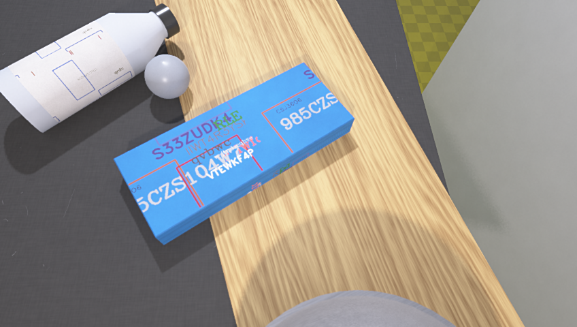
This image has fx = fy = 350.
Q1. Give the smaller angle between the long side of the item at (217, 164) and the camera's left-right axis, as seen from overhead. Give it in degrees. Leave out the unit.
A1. 35

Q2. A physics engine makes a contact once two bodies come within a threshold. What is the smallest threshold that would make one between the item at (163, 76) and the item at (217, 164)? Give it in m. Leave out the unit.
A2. 0.036

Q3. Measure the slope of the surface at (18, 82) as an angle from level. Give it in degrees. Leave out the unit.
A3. 19

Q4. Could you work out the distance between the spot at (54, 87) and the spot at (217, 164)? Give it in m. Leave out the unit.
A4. 0.146

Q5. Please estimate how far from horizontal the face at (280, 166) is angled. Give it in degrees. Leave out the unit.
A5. 89

